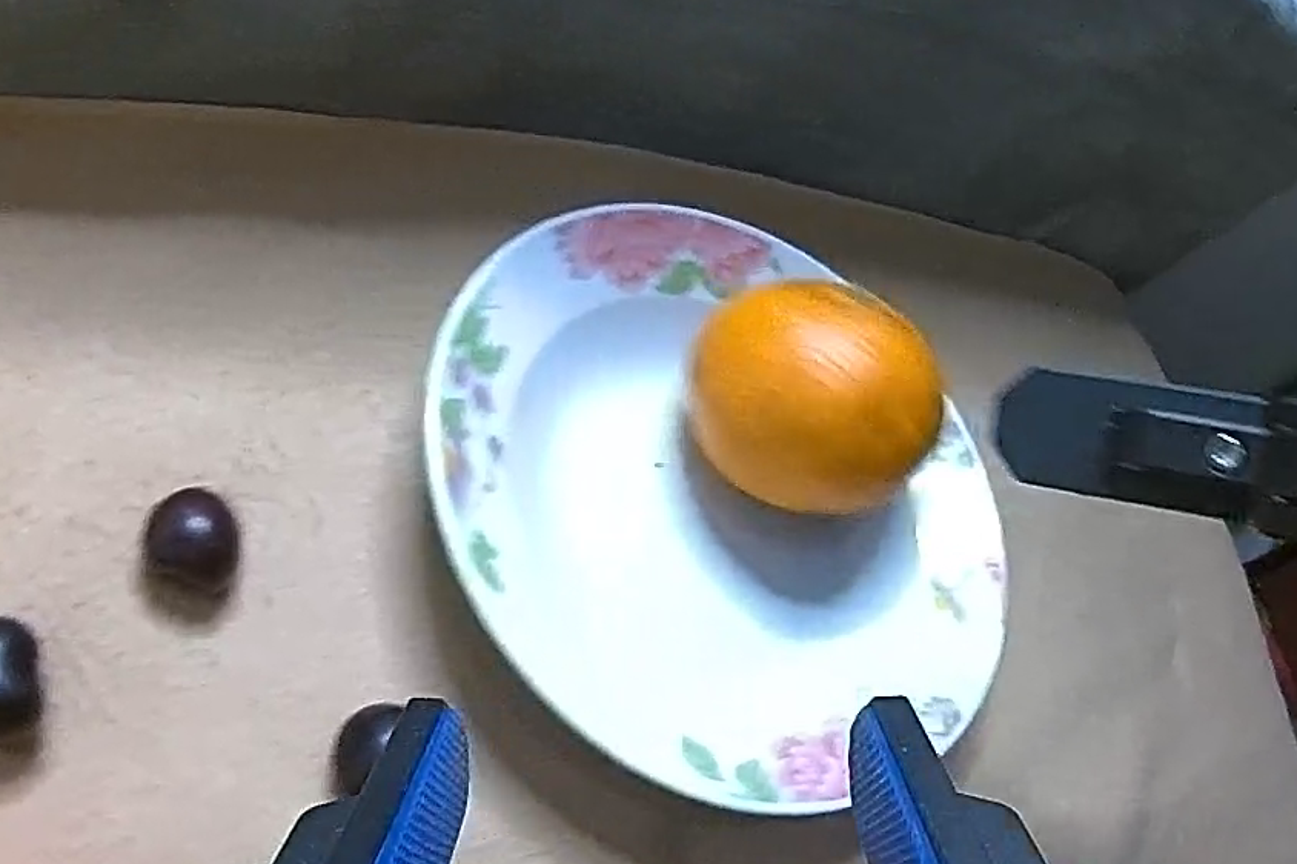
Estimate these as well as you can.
Q1. How wide does the large orange at (815, 388) measure?
A1. I'd say 68 millimetres.

Q2. Where along the depth axis is the flowered white plate, counting from the camera?
A2. Approximately 248 millimetres.

